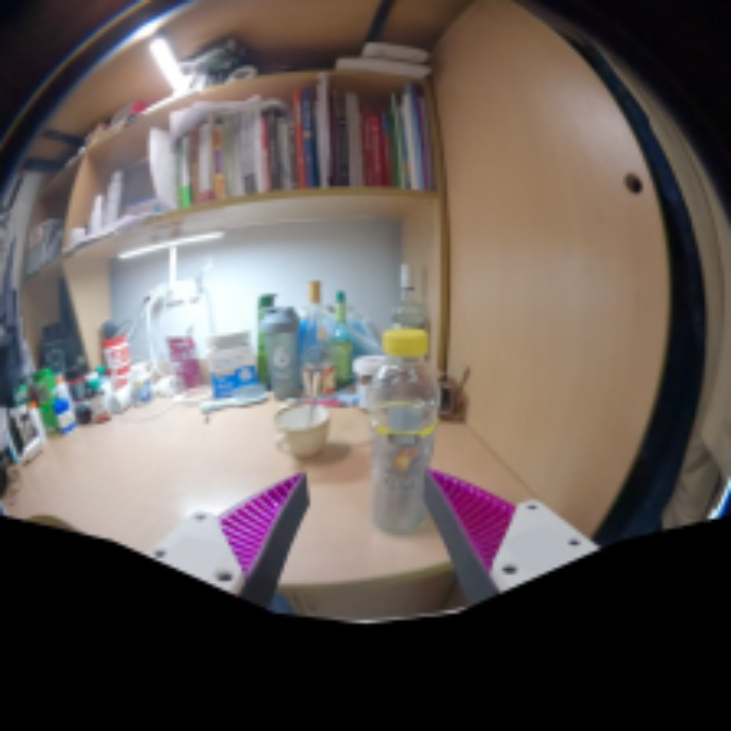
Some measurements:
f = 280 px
Question: From the camera's point of view, how much farther is the point at x=468, y=465 than the point at x=585, y=432 in mm? Number only.
Answer: 170

Question: Determine whether the point at x=376, y=438 is located at a distance greater than 590 mm from the camera.
Answer: no

Question: what is distance of the point at x=582, y=504 to the camera
Answer in mm. Number only.
Answer: 242

Question: The point at x=171, y=177 closer than the point at x=403, y=347?
Answer: no

Question: In this picture, how far from the camera is the point at x=220, y=540 in mm? Number only.
Answer: 75

Question: Give the 3D distance separating the point at x=582, y=504 and the point at x=171, y=177. Answer in mm. Number only.
Answer: 968

